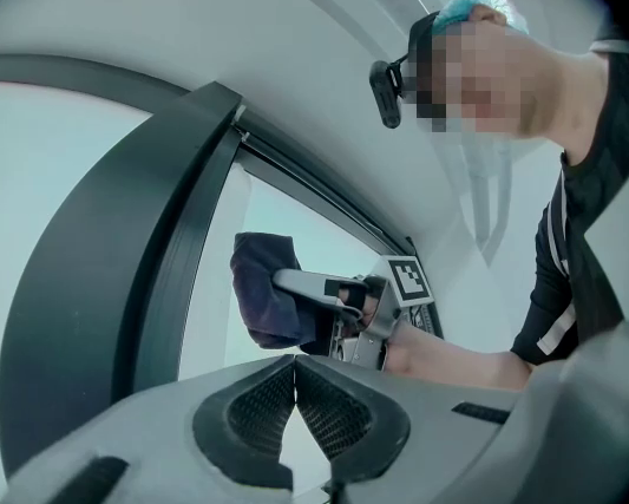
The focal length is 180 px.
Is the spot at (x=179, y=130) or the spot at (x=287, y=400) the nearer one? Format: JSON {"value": "spot at (x=287, y=400)"}
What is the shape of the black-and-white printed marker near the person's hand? Square
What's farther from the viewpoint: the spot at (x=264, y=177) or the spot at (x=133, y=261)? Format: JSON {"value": "spot at (x=264, y=177)"}
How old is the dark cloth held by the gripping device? The age of the cloth cannot be determined from the photo.
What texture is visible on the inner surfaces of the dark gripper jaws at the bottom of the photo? A fine, mesh-like texture
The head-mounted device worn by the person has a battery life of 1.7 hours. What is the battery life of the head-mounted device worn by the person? 1.7 hours
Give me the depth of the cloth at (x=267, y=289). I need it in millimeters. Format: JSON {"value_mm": 181}
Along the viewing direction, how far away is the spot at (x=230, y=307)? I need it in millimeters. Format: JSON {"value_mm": 280}
